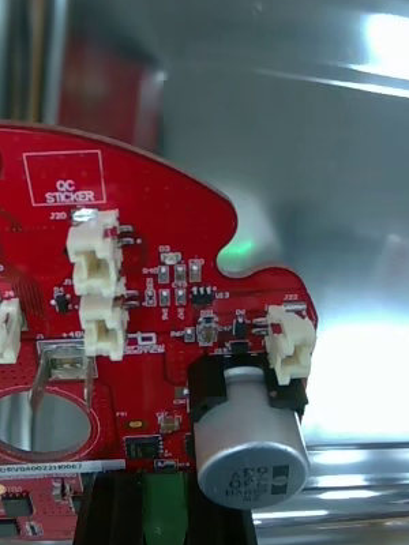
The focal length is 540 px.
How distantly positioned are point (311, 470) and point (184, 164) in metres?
0.152

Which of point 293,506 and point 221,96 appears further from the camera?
point 293,506

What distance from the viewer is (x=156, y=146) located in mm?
161

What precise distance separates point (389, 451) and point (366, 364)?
0.054m

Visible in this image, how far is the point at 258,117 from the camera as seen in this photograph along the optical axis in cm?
16.5

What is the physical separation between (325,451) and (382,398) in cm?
3.4

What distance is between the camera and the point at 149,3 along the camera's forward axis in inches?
5.62

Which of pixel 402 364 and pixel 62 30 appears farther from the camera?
pixel 402 364

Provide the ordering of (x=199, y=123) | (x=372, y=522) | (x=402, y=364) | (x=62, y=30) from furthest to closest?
(x=372, y=522), (x=402, y=364), (x=199, y=123), (x=62, y=30)

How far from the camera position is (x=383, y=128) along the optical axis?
0.580 ft

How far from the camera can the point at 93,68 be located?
0.147 meters

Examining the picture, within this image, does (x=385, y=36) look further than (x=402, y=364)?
No

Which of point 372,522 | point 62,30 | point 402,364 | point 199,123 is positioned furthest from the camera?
point 372,522

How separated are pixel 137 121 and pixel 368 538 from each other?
21.1 centimetres

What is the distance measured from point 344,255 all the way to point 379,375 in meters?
0.061

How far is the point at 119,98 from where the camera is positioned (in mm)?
152

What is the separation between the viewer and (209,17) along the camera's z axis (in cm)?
14.8

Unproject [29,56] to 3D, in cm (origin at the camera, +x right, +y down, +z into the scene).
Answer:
(-4.6, -5.7, 13.6)

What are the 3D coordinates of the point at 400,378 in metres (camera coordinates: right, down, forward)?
(0.081, 0.044, 0.230)

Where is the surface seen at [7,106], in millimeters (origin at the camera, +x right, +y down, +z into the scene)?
(-52, -44, 137)

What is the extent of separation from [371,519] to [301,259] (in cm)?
13.8

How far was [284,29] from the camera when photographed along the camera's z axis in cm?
15.5

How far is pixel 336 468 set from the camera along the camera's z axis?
245 millimetres
